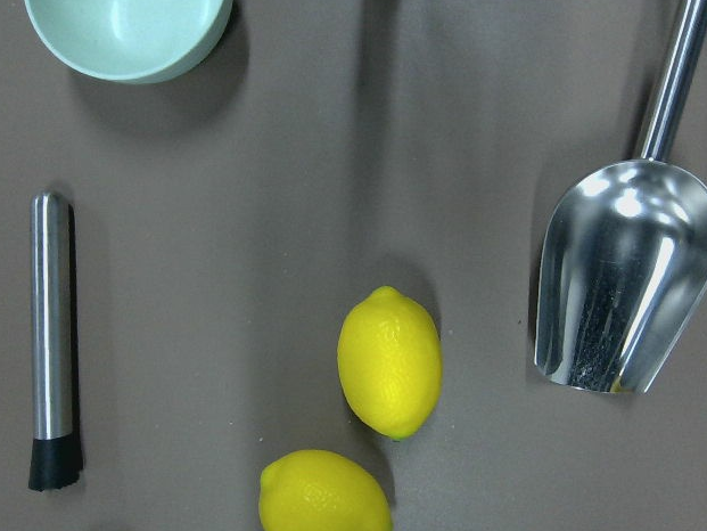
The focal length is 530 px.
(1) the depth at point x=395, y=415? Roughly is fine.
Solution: 30 cm
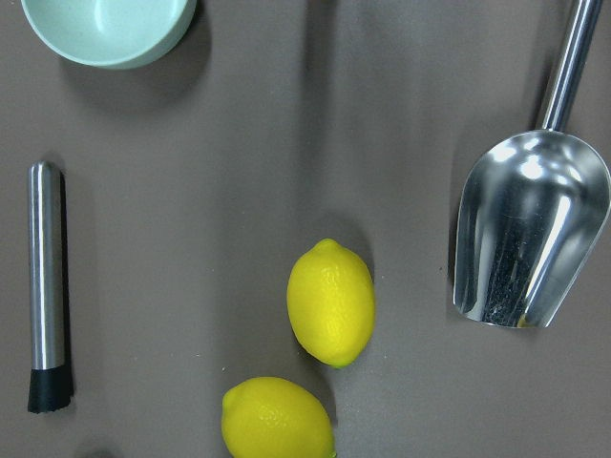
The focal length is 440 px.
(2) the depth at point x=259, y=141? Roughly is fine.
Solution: 36 cm
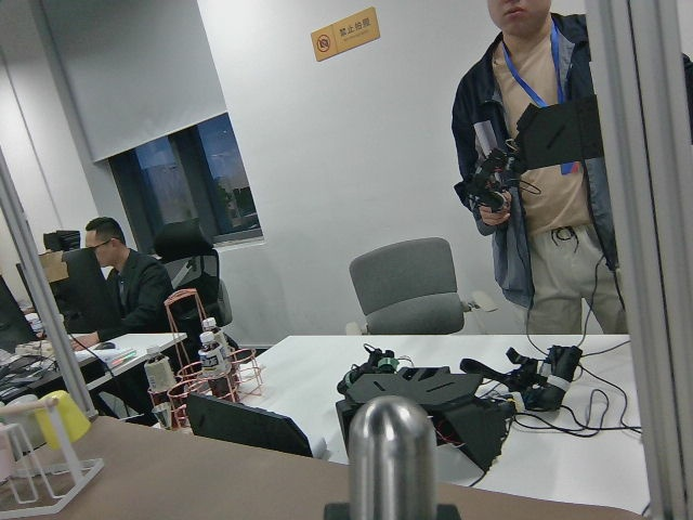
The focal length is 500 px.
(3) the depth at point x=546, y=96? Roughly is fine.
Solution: 129 cm
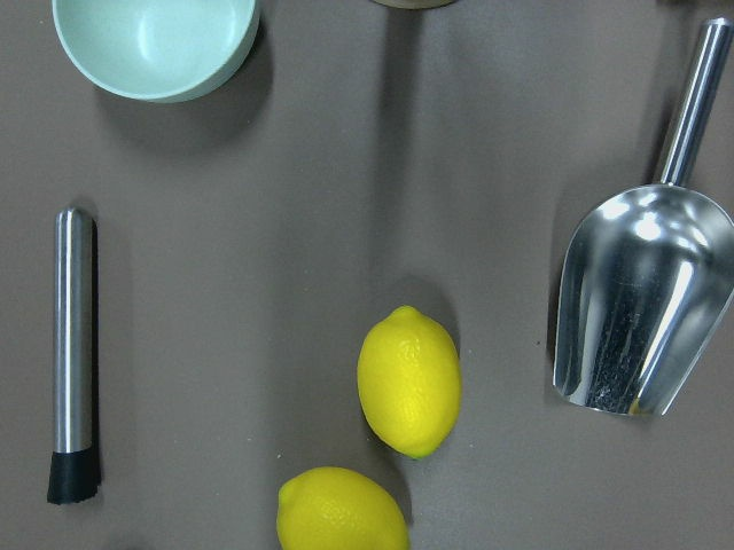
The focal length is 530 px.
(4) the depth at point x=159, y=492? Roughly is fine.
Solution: 39 cm
